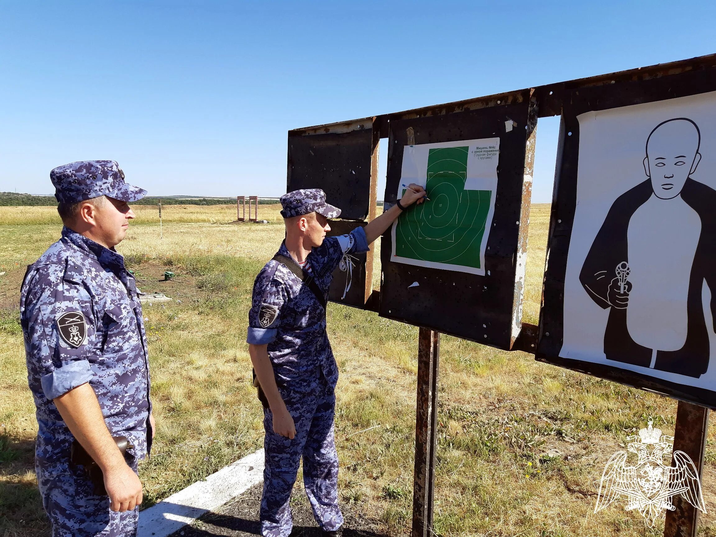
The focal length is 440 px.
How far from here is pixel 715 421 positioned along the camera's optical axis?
425cm

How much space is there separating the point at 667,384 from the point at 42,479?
2.46 m

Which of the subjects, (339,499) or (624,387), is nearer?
(339,499)

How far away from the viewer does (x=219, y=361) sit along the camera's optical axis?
251 inches

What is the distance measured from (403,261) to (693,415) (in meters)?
1.48

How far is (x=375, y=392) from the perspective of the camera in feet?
17.3

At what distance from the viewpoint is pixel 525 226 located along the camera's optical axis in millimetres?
1978

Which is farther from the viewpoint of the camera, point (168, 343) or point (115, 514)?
point (168, 343)

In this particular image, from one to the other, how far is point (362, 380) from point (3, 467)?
3.65 meters

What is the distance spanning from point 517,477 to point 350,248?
7.63 ft

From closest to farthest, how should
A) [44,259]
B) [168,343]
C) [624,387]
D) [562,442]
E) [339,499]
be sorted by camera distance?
1. [44,259]
2. [339,499]
3. [562,442]
4. [624,387]
5. [168,343]

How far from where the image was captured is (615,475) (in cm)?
352

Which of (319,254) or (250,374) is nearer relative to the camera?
(319,254)

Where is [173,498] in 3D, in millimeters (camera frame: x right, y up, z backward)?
(-1389, -1736, -3354)

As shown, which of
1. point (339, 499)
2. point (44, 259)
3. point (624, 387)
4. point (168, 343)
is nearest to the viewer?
point (44, 259)

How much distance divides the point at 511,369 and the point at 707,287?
472 centimetres

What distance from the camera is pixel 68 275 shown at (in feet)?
5.78

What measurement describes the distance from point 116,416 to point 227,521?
5.40 ft

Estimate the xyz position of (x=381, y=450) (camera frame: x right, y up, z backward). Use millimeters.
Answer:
(206, -1618, -3947)

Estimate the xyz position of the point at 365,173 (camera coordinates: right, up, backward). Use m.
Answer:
(0.05, 0.62, -2.90)

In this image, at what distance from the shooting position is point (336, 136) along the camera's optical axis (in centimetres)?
314

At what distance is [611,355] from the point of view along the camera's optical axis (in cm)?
171

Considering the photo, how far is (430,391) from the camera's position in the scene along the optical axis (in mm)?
2578
